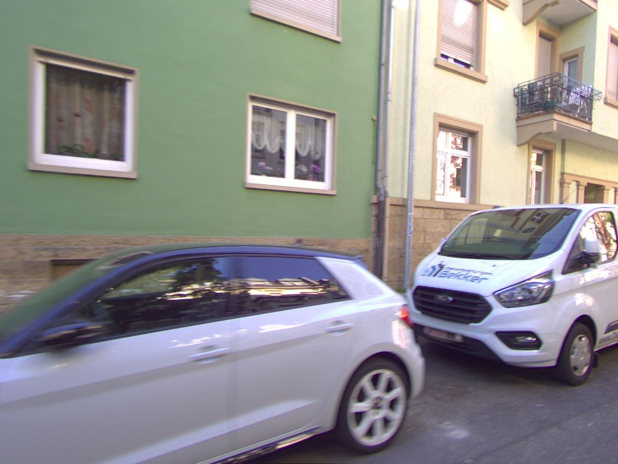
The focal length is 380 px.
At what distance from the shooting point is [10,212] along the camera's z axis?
5146 mm

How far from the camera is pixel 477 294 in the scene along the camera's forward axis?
3.95 m

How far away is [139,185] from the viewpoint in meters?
5.97

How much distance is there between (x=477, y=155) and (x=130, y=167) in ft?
27.7

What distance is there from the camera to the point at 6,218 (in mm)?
5126

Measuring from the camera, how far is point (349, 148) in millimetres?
7991

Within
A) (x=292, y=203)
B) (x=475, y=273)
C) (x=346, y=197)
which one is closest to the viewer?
(x=475, y=273)

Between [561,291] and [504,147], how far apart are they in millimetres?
7995

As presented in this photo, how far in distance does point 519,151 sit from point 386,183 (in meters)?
5.18

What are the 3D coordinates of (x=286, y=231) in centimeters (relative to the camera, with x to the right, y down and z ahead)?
(-44, -2, 730)

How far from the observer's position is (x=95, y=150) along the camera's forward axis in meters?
5.98

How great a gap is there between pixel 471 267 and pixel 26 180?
232 inches

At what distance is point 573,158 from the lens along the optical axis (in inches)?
497

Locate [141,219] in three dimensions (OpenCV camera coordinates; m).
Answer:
(-2.65, -0.18, 6.00)

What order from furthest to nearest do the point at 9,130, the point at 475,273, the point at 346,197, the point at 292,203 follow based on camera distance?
the point at 346,197, the point at 292,203, the point at 9,130, the point at 475,273

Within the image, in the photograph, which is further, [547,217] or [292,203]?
[292,203]

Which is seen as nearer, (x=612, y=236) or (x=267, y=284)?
(x=267, y=284)

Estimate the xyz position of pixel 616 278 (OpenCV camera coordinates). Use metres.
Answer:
(3.65, 0.54, 4.53)

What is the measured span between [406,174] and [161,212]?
5.24 metres

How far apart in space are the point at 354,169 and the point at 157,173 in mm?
3953

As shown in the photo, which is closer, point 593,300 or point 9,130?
point 593,300

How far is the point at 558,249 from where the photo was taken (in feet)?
13.5

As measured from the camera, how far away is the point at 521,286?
395 cm
